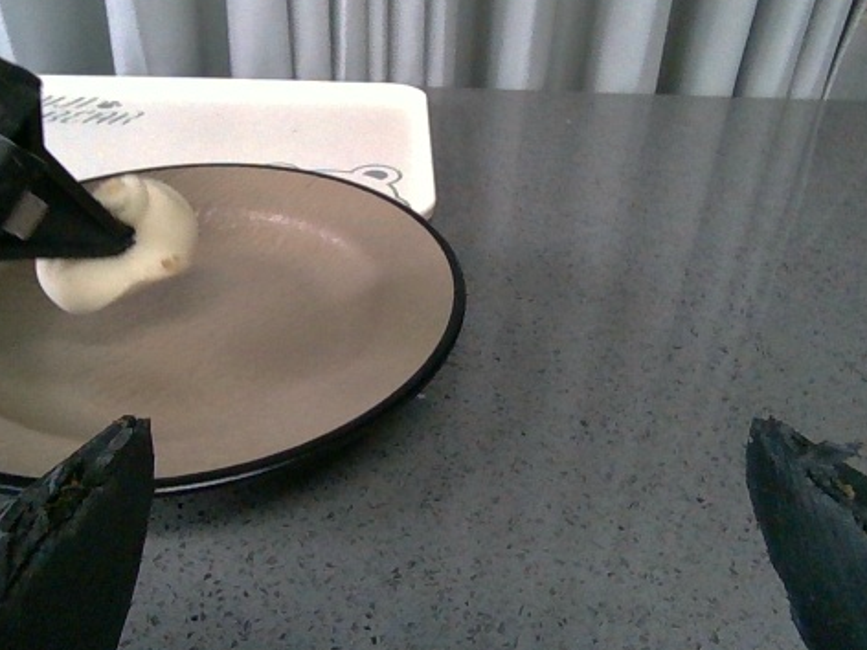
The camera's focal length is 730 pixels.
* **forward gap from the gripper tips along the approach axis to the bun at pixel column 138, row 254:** 0.17 m
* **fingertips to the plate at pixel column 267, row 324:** 0.23 m
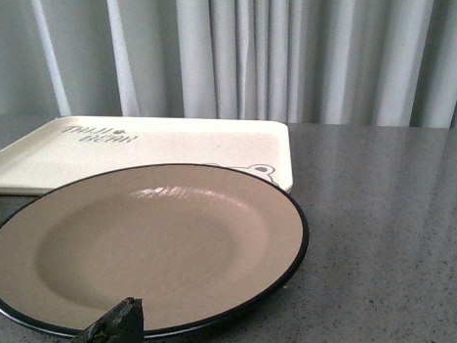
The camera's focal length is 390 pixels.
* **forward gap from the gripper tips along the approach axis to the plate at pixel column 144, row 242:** 0.20 m
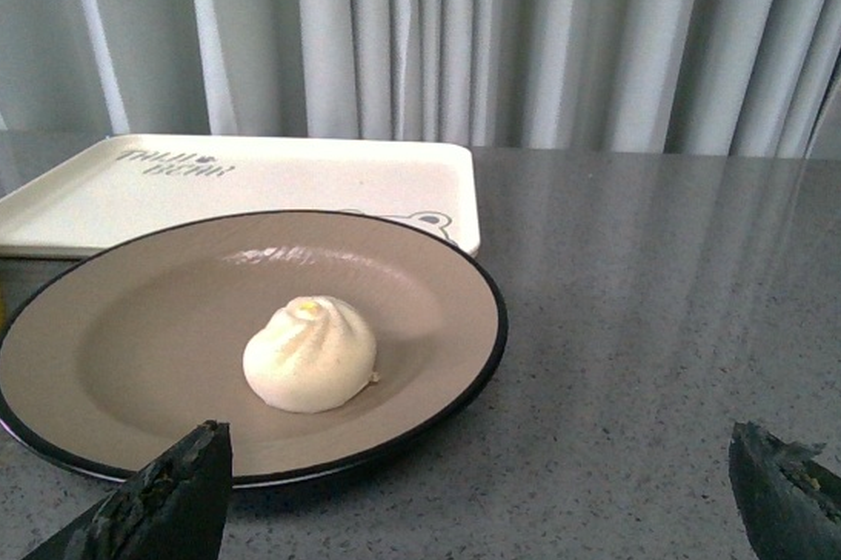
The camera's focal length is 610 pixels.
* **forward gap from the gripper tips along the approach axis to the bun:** 0.13 m
